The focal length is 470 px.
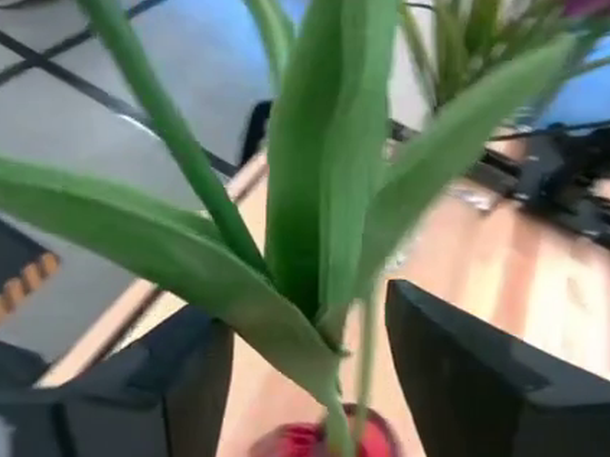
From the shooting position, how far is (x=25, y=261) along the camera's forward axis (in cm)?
133.2

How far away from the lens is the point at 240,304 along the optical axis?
92mm

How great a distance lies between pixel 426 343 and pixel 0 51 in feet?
7.842

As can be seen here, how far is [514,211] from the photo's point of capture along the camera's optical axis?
0.730 m

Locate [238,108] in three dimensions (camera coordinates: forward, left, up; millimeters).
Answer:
(2065, 300, 535)

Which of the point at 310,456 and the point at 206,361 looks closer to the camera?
the point at 206,361

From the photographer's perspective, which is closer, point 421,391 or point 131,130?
point 421,391

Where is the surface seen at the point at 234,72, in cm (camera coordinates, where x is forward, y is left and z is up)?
(222.0, 34.4, 75.1)

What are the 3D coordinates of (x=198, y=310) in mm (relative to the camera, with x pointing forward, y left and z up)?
(88, 20, -16)

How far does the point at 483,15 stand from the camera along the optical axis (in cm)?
24.2

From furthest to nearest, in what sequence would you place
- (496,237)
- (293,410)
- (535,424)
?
1. (496,237)
2. (293,410)
3. (535,424)

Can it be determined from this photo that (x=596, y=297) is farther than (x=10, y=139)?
No

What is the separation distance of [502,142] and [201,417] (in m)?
0.852

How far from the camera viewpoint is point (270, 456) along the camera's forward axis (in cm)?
23.4

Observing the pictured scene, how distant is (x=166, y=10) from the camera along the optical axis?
241.9cm

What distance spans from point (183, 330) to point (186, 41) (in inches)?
97.46

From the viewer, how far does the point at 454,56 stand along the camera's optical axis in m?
0.264

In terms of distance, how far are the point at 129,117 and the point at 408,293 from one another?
1.969m

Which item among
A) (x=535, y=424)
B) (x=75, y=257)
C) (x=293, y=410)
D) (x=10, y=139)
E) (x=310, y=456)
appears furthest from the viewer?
(x=10, y=139)

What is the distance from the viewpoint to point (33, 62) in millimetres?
1915

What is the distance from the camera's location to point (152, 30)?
89.46 inches

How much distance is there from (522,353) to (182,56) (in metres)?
2.374
